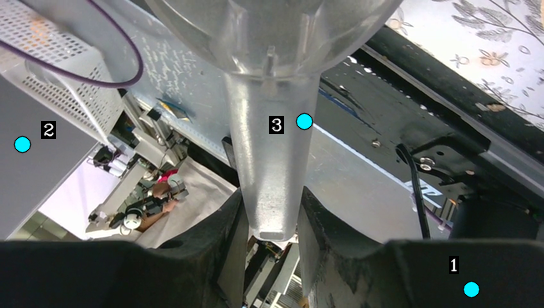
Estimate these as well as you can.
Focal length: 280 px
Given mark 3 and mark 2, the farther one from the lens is mark 2.
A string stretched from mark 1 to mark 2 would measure 2.367 meters.
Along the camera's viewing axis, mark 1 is 0.030 meters out.
